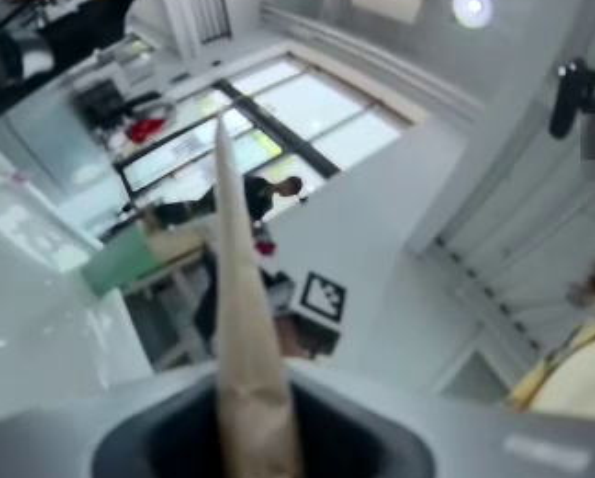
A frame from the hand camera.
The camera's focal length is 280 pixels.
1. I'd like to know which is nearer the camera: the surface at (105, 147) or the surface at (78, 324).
The surface at (78, 324).
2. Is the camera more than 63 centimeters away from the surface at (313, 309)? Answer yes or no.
No.
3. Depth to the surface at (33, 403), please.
11.5 centimeters.
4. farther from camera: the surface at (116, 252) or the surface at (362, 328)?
The surface at (362, 328).
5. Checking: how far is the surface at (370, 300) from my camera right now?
261.5 centimeters.
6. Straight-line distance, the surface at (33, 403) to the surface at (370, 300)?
268.4 centimeters.
